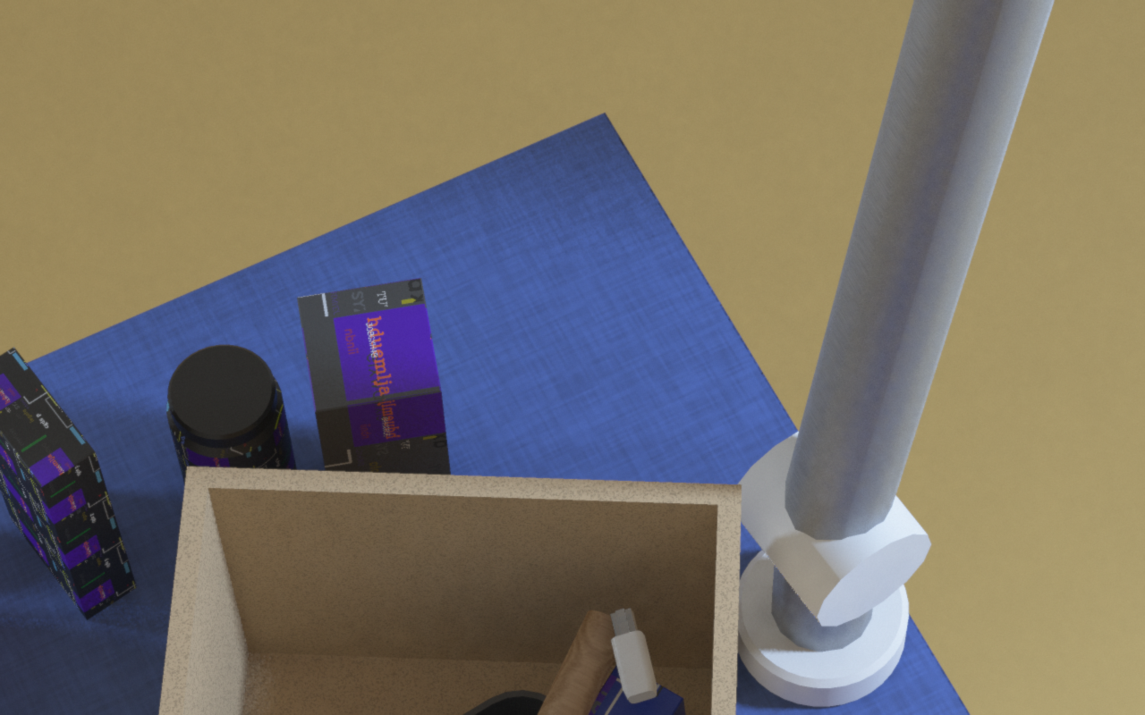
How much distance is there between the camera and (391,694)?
2.05m

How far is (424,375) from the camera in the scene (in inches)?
76.02

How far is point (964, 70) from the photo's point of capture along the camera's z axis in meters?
1.55

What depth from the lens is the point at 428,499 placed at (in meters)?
1.87

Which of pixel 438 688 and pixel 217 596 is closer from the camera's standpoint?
pixel 217 596

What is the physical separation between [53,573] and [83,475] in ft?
0.53

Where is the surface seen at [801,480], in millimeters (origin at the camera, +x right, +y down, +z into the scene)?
(124, 66, 1875)

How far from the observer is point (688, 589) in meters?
1.96

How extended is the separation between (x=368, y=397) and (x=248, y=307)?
0.910ft

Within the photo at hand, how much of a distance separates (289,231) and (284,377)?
1059 millimetres

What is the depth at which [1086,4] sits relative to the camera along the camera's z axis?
330.9cm

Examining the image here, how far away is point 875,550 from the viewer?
1.89 meters

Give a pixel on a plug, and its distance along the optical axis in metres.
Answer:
[632,658], 1.876 metres

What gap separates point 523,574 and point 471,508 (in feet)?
0.28

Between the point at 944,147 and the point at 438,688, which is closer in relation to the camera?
the point at 944,147

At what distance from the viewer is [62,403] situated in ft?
7.06

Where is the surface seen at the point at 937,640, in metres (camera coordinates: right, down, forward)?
(0.314, 0.244, 2.991)

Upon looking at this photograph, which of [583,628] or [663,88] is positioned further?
[663,88]
